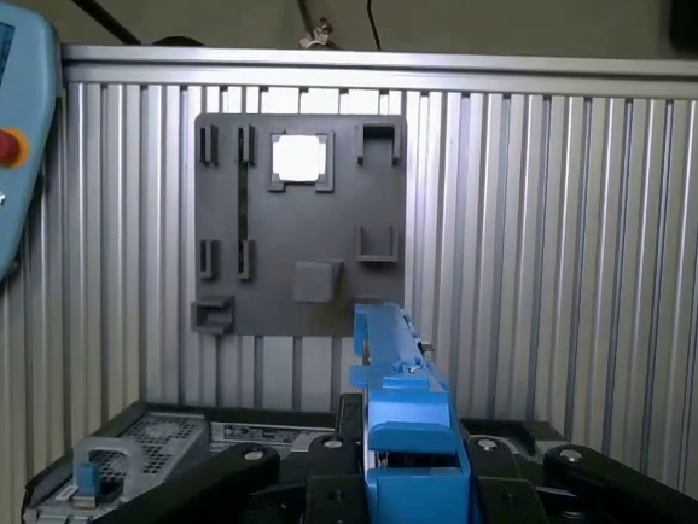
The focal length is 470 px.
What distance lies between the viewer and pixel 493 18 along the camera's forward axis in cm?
124.7

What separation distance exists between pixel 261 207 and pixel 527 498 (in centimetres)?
41.1

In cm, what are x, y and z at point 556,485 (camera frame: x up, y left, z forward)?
(-4.8, -4.5, 10.0)

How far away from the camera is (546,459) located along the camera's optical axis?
0.338 ft

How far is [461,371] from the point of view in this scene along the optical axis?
0.47m

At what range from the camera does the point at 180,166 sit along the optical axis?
1.547 ft

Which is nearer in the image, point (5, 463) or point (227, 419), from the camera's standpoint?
point (227, 419)

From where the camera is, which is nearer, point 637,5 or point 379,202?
point 379,202

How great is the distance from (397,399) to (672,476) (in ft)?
1.73

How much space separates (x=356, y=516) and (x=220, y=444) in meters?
0.42

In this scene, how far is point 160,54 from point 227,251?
20.5 centimetres

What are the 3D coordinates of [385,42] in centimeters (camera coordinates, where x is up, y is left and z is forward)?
(58.6, -9.9, 125.8)

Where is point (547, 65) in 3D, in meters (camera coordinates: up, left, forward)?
(0.191, -0.194, 0.455)

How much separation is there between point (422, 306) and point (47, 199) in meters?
0.39

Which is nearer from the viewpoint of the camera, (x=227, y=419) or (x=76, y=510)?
(x=76, y=510)

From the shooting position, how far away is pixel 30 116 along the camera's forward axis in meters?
0.43

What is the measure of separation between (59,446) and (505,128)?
22.03 inches

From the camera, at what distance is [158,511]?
0.260 feet

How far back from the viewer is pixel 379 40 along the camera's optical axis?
1.25 metres

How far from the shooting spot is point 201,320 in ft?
1.46

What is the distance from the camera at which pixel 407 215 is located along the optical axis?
468mm

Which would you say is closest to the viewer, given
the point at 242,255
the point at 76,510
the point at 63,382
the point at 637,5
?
the point at 76,510

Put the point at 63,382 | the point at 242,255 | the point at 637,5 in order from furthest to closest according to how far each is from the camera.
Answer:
the point at 637,5 → the point at 63,382 → the point at 242,255
